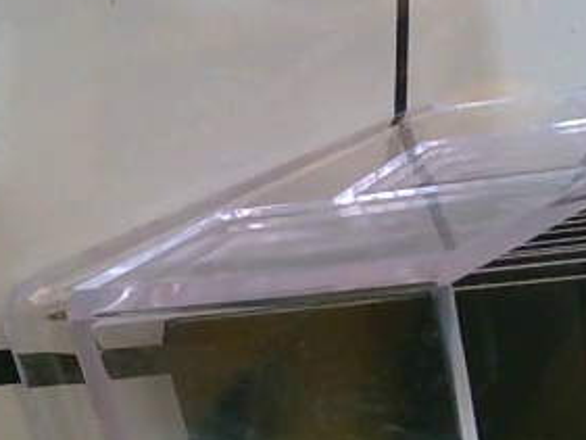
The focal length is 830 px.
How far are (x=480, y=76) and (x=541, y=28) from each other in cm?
3.2

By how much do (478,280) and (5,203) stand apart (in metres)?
0.05

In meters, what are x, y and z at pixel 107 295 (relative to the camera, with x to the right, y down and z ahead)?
(-0.022, 0.009, 0.095)

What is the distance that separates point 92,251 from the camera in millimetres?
100

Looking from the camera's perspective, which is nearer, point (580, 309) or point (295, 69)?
point (580, 309)

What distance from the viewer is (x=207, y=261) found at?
0.10 m

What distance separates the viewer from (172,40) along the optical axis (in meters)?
0.11

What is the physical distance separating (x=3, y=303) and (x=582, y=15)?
176 millimetres

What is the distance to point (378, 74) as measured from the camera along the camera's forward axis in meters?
0.15

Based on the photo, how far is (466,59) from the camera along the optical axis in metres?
0.17

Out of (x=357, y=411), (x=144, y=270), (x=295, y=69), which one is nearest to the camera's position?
(x=357, y=411)

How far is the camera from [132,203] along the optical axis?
0.343 ft

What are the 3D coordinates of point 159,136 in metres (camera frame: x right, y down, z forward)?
(-0.017, -0.011, 0.108)

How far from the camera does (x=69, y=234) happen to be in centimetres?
9.7

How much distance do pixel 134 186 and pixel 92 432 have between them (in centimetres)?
3.1

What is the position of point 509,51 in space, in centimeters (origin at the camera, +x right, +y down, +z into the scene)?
(4.7, -3.7, 18.5)

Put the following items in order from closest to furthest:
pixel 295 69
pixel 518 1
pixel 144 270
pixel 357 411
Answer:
pixel 357 411 → pixel 144 270 → pixel 295 69 → pixel 518 1

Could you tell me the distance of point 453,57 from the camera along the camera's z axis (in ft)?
0.55

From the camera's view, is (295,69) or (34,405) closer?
(34,405)

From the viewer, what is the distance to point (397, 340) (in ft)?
0.24

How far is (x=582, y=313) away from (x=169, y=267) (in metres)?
0.05

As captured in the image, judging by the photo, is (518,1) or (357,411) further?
(518,1)
